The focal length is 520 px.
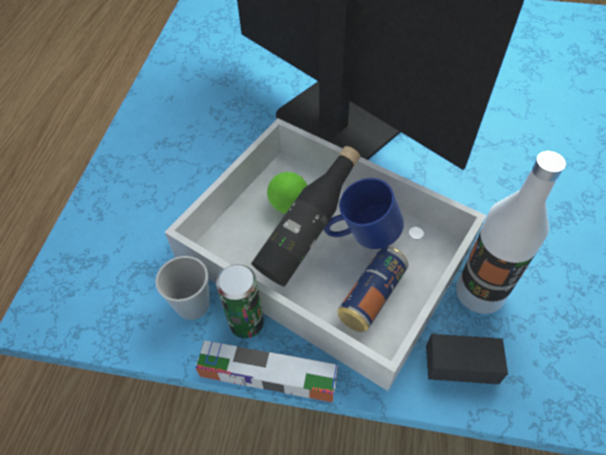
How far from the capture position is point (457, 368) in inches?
27.84

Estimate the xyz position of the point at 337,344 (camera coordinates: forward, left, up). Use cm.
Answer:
(72.1, -4.8, -16.1)

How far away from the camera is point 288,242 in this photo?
2.426ft

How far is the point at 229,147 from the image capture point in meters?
1.01

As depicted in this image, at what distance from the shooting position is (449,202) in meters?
0.83

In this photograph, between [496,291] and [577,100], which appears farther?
[577,100]

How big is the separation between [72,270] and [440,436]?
950 mm

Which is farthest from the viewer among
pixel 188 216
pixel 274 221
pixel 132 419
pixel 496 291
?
pixel 132 419

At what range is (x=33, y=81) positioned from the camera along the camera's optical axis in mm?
2103

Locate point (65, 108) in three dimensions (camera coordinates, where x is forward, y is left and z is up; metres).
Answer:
(2.009, 0.910, 0.456)

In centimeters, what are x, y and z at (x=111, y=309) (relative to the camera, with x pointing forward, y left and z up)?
(81.7, 29.9, -12.8)

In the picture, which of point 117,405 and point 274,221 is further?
point 117,405

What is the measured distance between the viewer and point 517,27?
1216 millimetres

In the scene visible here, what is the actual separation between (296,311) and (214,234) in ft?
0.79

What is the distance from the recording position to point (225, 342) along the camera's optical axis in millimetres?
781

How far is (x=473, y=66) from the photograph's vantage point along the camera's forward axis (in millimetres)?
732

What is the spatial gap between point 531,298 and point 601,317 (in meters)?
0.10

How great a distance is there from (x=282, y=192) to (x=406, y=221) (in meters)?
0.22

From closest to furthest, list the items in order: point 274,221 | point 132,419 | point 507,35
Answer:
point 507,35 < point 274,221 < point 132,419

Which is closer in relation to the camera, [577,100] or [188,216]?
[188,216]

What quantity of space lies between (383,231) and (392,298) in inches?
4.43

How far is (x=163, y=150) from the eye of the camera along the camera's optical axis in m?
1.01

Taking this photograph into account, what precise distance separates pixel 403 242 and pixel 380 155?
200 millimetres
